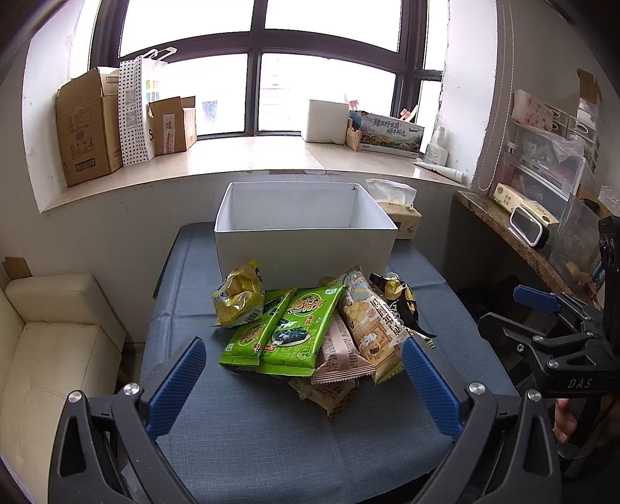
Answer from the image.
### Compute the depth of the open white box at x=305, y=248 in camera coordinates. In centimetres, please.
36.1 centimetres

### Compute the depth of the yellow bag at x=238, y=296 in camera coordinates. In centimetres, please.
31.1 centimetres

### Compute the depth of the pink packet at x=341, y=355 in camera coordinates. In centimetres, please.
24.1 centimetres

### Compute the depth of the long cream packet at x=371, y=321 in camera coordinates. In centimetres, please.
27.5 centimetres

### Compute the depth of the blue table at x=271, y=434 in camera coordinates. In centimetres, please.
22.8 centimetres

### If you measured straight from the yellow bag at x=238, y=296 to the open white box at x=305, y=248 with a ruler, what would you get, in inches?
4.9 inches

